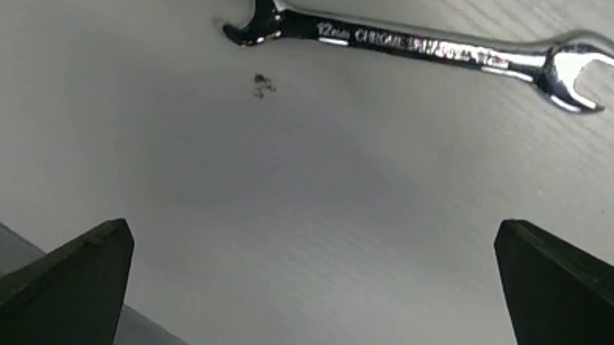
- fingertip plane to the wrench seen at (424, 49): 9.2 cm
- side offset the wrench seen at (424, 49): Right 4.1 cm
